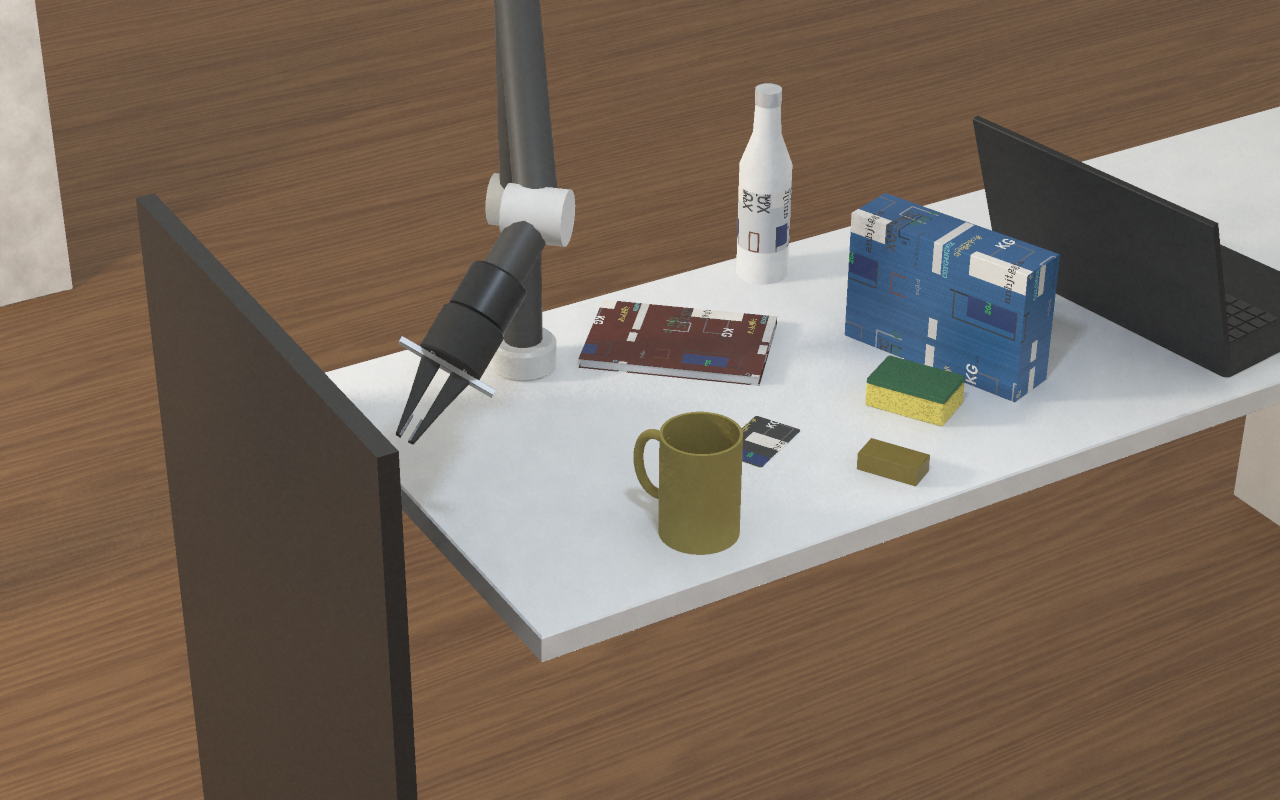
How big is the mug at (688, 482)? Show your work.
Physical size ≈ 13.5 cm
Endpoints: (688, 412), (688, 553)
Size in pixels = 553 - 412 = 141 px
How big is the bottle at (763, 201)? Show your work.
Physical size ≈ 23.7 cm
Endpoints: (761, 283), (768, 83)
Size in pixels = √((768 - 761)² + (283 - 83)²) = 200 px
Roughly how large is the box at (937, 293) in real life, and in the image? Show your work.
Physical size ≈ 23.2 cm
Endpoints: (849, 262), (1050, 333)
Size in pixels = √((1050 - 849)² + (333 - 262)²) = 213 px
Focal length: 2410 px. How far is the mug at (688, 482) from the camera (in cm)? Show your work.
Depth = focal length · physical size / size in pixels = 2410 · 13.5 / 141 = 230.7 cm
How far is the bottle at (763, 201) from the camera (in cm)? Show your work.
Depth = focal length · physical size / size in pixels = 2410 · 23.7 / 200 = 285.6 cm
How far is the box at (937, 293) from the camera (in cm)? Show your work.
Depth = focal length · physical size / size in pixels = 2410 · 23.2 / 213 = 262.5 cm
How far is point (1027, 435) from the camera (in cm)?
249.6
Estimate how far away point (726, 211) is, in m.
4.352
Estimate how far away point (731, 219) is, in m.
4.325
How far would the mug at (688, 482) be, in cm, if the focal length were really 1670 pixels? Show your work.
Depth = focal length · physical size / size in pixels = 1670 · 13.5 / 141 = 159.9 cm
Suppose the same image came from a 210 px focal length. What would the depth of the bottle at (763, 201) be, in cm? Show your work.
Depth = focal length · physical size / size in pixels = 210 · 23.7 / 200 = 24.9 cm
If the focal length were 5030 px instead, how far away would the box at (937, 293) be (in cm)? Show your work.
Depth = focal length · physical size / size in pixels = 5030 · 23.2 / 213 = 547.9 cm
